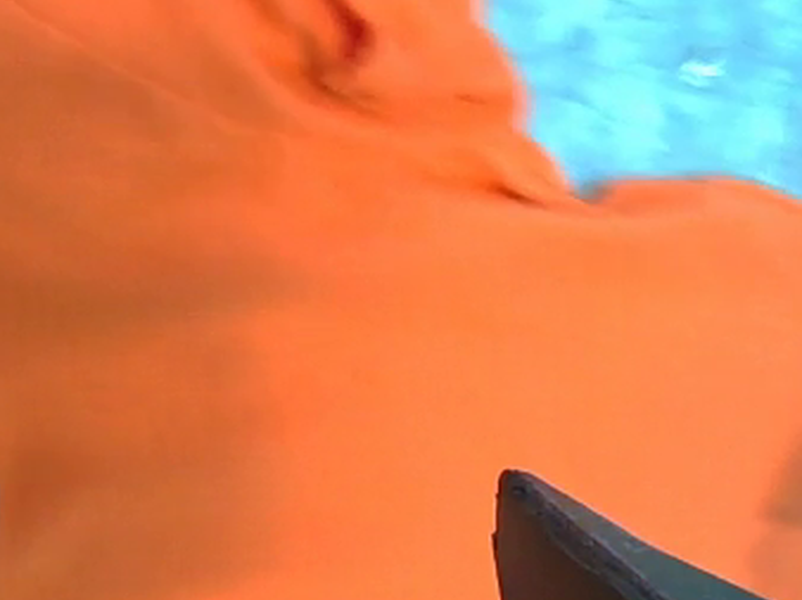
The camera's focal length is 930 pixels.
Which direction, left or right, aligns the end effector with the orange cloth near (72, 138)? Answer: left
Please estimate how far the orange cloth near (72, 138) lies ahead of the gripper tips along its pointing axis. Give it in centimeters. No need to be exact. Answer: 9 centimeters
